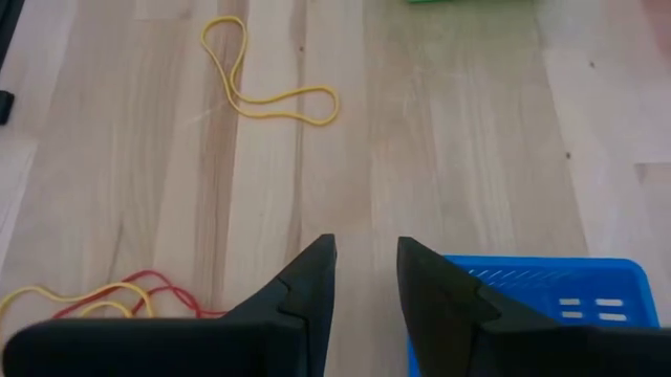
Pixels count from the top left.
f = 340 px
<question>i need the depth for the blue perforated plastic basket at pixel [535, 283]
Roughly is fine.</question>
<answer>about 7 inches</answer>
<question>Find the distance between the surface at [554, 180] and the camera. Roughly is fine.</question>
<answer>about 9 inches</answer>
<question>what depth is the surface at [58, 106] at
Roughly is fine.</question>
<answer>about 10 inches</answer>
